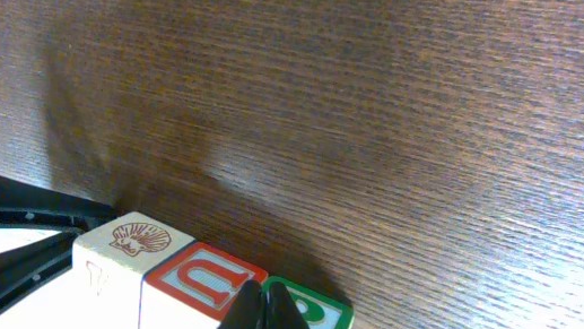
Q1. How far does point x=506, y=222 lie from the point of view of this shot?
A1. About 3.8 inches.

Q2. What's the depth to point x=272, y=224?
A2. About 4.8 inches.

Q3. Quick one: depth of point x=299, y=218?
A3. About 4.6 inches.

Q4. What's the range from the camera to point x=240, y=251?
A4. About 5.1 inches.

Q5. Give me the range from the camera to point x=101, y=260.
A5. About 4.4 inches.

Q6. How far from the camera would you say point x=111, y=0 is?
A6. About 4.9 inches.

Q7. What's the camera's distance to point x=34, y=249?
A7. About 5.3 inches.

